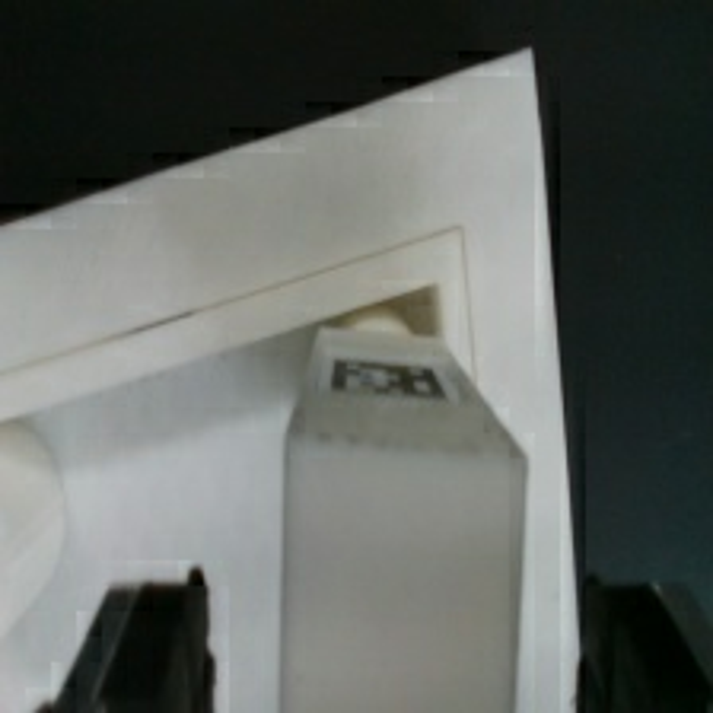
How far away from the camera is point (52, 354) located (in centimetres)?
12.6

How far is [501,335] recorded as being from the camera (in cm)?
12.2

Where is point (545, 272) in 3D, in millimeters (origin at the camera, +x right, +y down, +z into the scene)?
(44, -11, 120)

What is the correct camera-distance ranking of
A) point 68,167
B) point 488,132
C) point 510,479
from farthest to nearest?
point 68,167, point 488,132, point 510,479

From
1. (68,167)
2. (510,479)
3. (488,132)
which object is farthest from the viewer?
(68,167)

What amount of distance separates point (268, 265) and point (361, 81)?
0.047 meters

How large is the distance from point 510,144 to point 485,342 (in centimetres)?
2.7

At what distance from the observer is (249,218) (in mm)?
121

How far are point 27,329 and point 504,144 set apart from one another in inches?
4.71

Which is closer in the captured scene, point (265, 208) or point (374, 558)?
point (374, 558)

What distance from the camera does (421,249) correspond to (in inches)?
4.79

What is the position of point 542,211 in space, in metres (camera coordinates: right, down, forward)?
(0.043, -0.019, 0.120)

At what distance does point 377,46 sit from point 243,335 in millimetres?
62

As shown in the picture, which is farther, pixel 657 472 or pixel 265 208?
pixel 657 472

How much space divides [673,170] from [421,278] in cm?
8.3

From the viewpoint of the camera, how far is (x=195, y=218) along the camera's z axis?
0.122 metres

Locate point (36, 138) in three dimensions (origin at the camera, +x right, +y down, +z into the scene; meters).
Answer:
(-0.097, -0.036, 0.150)

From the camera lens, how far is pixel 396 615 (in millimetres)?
65

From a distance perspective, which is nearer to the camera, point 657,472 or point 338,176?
point 338,176

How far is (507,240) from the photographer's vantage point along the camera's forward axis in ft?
0.395

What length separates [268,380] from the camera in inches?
6.01

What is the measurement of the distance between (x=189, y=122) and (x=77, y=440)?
65 mm

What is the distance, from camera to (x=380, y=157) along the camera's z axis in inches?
4.71
